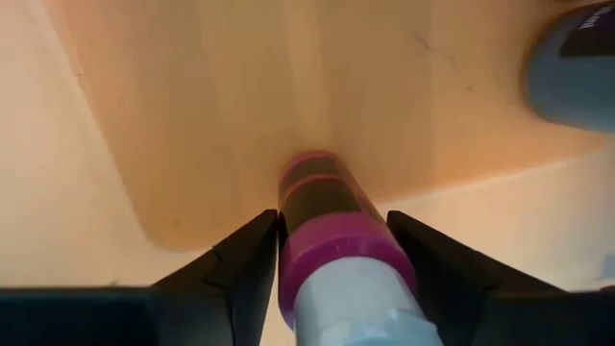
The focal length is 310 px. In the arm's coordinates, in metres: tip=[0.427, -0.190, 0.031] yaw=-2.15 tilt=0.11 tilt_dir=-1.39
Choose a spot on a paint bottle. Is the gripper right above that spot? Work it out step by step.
Paint bottle: at (571, 68)
Spot straight below the gripper: (321, 186)
Gap right in the image: about 0.087 m
Gap up in the image: about 0.053 m
Image right, in the arm's axes = (cos(yaw), sin(yaw)) = (cos(-2.15), sin(-2.15)) = (-0.547, -0.837)
Image up, in the arm's axes = (-sin(yaw), cos(yaw)) = (0.837, -0.547)
Move = gap right * image right + gap up * image up = 0.087 * (-0.547, -0.837) + 0.053 * (0.837, -0.547) = (-0.003, -0.102) m
New position = tip + move = (0.427, -0.190) + (-0.003, -0.102) = (0.424, -0.292) m
Distance to move = sqrt((-0.003)^2 + (-0.102)^2) = 0.102 m
Lined up (within 0.02 m)? 0.102 >= 0.02, so no
